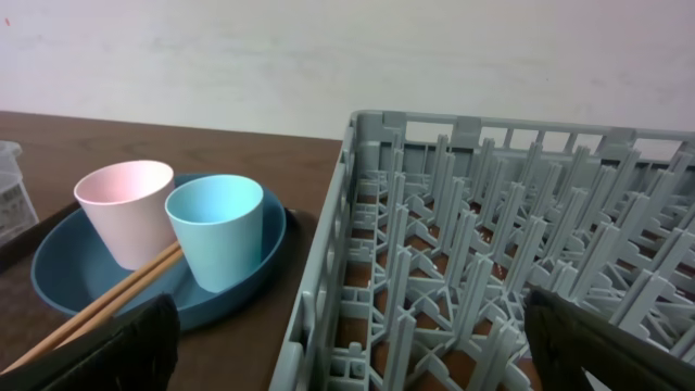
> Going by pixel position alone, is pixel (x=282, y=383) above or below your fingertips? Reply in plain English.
Pixel (x=282, y=383) appears below the fingertips in the picture.
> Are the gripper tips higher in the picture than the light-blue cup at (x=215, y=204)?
No.
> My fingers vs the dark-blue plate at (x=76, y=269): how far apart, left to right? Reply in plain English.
My estimate is 23.4 centimetres left.
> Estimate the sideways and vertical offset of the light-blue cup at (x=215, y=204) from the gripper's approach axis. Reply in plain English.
Shift 11.6 centimetres left and 6.8 centimetres down.
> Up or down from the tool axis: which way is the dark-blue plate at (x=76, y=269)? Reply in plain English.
The gripper should go down.
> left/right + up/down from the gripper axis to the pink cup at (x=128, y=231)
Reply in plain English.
Shift 18.1 centimetres left and 7.9 centimetres down.
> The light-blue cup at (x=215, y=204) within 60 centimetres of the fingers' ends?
Yes
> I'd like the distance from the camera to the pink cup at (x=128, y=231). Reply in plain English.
The depth is 29.3 centimetres.
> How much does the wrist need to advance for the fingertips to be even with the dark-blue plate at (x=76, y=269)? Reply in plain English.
The dark-blue plate at (x=76, y=269): 17.6 centimetres.
